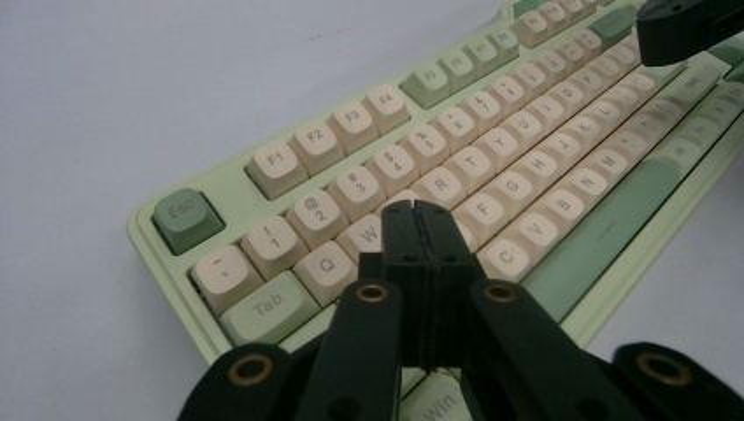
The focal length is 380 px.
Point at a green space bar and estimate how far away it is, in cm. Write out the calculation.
Pixel: (569, 269)
Opposite edges: (587, 216), (620, 249)
Apparent span = sqrt((620 - 587)^2 + (249 - 216)^2) = 47 px
Physical span ≈ 1.7 cm
Depth = focal length * physical span / apparent span = 380 * 1.7 / 47 = 13.7 cm
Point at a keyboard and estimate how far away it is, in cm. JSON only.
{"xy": [569, 144], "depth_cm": 17.3}
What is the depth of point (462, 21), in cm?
28.1
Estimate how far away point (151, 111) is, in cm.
21.0
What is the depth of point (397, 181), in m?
0.151
